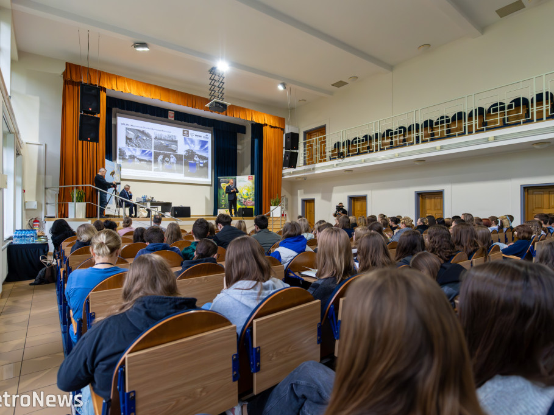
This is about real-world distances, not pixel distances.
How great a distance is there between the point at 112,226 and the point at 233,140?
931 cm

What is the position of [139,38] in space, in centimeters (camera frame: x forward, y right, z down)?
(771, -344, -422)

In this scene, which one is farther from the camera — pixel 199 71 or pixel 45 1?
pixel 199 71

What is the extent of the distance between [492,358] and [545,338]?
13 centimetres

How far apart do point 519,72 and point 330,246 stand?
8.76 metres

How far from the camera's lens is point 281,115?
537 inches

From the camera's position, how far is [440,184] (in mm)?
9038

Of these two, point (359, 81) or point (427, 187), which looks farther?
point (359, 81)

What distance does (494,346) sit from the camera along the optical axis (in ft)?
2.62

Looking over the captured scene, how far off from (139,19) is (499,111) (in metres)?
8.71

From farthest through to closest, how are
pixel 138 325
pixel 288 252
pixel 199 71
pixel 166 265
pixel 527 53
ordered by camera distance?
1. pixel 199 71
2. pixel 527 53
3. pixel 288 252
4. pixel 166 265
5. pixel 138 325

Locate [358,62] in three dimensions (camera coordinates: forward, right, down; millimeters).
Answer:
(9798, 2525, -4492)

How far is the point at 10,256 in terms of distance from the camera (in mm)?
4972

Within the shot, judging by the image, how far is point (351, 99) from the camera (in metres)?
11.6

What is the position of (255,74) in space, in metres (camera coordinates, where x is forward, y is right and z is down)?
(9.88, -0.70, -4.21)

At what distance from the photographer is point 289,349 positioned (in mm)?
1553

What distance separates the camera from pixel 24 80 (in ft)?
26.9

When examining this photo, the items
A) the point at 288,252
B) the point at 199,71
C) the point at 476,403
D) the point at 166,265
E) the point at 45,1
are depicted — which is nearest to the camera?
the point at 476,403

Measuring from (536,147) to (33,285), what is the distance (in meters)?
10.3

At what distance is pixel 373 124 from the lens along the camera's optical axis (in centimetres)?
985

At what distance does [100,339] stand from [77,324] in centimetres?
96

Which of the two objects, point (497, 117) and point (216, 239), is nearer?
point (216, 239)

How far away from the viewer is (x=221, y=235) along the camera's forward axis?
3.81m
